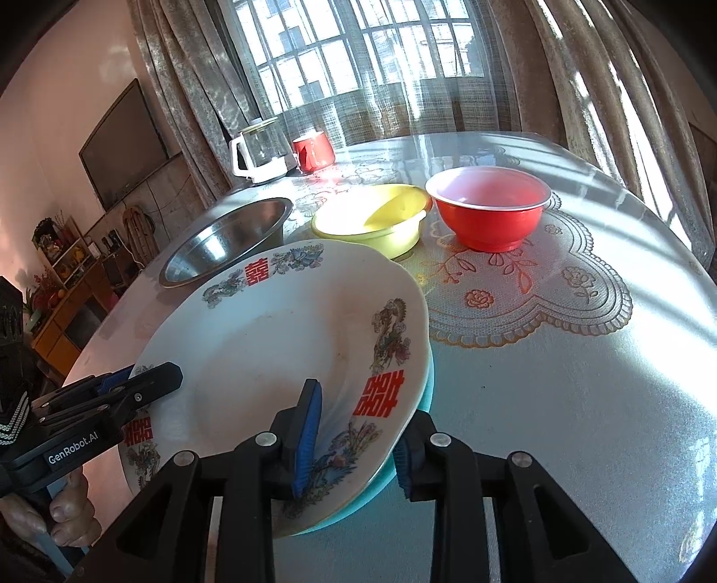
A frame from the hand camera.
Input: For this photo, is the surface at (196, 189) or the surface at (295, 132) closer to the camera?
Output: The surface at (295, 132).
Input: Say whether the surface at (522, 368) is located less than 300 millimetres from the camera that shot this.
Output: Yes.
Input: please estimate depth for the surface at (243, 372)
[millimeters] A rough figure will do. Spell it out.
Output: One hundred seventy-three millimetres.
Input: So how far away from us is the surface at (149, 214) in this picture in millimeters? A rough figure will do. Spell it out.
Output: One thousand four hundred eight millimetres.
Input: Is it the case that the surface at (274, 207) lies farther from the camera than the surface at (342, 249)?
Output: Yes.
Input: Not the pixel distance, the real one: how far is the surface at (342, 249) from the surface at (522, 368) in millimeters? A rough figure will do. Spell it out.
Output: One hundred thirty-eight millimetres.
